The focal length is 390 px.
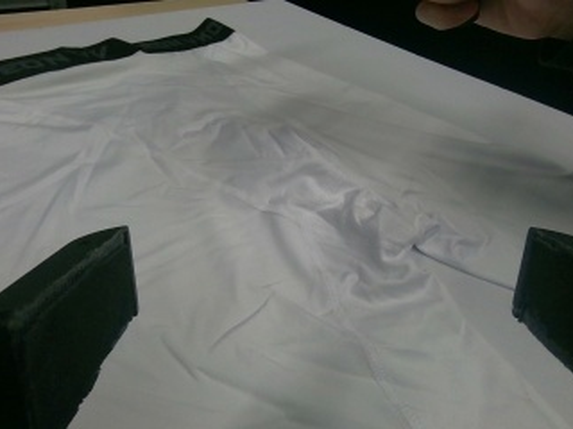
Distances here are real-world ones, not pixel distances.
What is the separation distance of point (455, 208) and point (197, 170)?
18.2cm

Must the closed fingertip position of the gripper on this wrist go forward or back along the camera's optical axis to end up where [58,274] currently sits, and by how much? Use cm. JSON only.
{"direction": "back", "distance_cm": 5.0}

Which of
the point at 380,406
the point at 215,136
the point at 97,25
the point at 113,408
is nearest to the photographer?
the point at 113,408

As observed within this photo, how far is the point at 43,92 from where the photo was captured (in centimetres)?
27.7

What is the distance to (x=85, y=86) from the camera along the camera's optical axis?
0.293 metres

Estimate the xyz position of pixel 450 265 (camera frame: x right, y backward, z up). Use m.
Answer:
(0.099, -0.233, -0.031)

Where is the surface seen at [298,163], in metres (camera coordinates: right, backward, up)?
(0.008, -0.277, 0.036)

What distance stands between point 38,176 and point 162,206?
2.76 inches

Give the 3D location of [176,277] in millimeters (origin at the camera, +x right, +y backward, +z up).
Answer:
(-52, -185, -30)

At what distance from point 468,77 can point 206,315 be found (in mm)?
501

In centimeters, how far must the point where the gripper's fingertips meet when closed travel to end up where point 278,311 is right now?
8.0

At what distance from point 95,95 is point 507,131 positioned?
0.394m

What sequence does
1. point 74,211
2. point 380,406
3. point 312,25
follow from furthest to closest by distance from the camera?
point 312,25 → point 74,211 → point 380,406

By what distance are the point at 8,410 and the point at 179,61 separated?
36.1 cm

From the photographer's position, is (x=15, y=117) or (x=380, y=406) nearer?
(x=380, y=406)

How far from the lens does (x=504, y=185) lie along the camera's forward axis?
1.052 feet

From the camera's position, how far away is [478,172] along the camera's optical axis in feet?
1.073

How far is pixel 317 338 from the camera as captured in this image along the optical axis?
0.577 ft

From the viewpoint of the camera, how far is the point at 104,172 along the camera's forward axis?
0.229 m

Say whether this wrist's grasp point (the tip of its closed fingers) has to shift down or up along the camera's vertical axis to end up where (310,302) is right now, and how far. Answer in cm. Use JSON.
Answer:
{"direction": "down", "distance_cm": 3.6}

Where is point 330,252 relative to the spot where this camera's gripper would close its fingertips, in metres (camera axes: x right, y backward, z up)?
(0.014, -0.102, -0.014)

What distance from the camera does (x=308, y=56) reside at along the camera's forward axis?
447 mm

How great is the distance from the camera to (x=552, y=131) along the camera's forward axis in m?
0.435

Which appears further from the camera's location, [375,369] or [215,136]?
[215,136]

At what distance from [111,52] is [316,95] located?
0.185 metres

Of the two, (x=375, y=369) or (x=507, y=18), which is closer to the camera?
(x=375, y=369)

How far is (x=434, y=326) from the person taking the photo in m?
0.193
